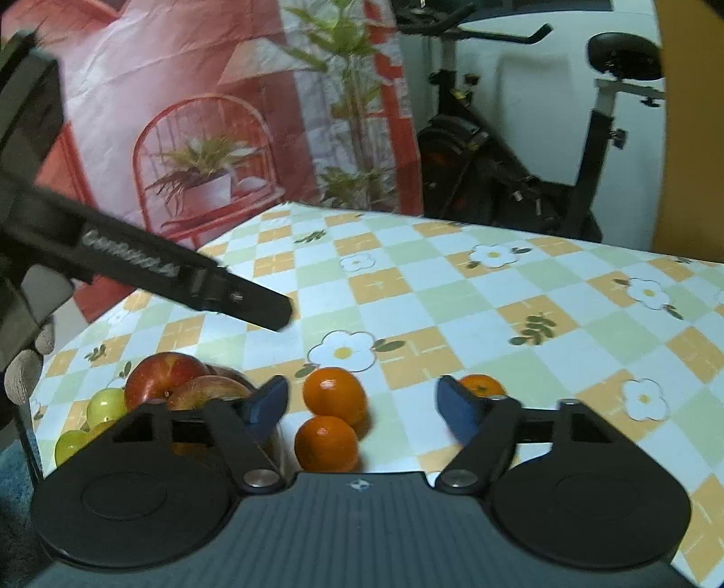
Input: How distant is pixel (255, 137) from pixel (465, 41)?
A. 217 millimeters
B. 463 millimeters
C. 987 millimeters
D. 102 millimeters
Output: C
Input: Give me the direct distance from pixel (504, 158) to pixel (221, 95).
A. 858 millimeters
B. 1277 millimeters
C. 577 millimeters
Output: A
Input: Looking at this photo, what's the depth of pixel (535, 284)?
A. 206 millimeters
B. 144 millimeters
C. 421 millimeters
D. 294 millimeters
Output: D
